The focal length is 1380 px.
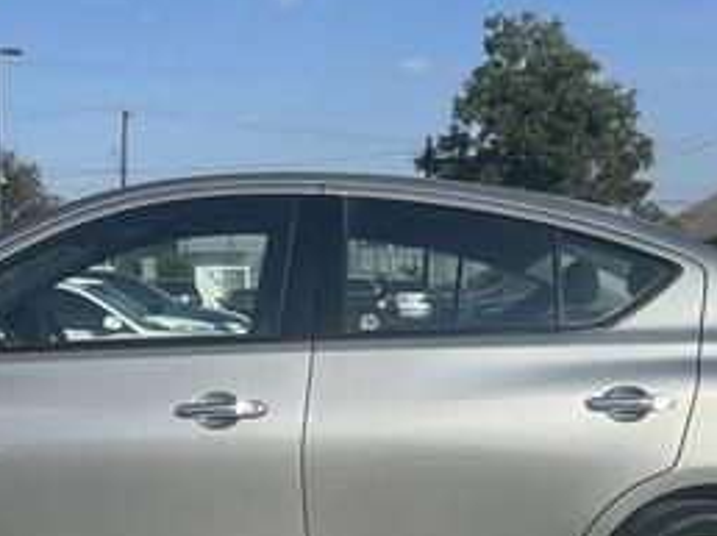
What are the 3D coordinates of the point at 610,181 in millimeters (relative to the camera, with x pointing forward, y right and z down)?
(46149, 8139, -2774)

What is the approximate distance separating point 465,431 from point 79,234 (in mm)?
1371

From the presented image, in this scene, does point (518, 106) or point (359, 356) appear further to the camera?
point (518, 106)

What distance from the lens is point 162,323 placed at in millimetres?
4361

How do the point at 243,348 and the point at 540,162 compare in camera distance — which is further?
the point at 540,162

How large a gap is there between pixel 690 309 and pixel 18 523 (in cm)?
219

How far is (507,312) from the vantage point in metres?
4.40

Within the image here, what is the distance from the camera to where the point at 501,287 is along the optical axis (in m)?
4.43

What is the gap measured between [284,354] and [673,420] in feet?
3.92

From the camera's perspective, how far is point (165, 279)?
444 cm

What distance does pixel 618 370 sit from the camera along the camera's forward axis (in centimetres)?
430

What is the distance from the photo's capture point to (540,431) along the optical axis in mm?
4222

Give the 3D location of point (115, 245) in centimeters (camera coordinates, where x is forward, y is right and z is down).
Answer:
(442, -79, -7)

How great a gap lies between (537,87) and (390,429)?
42336 mm

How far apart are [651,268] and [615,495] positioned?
0.75m

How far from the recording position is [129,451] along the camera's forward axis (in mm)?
4113

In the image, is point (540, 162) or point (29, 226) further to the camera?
point (540, 162)

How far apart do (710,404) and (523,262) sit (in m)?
0.71

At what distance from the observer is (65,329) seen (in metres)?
4.29

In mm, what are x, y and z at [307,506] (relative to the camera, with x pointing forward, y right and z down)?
(4157, -156, 724)

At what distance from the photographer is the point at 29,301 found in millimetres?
4323
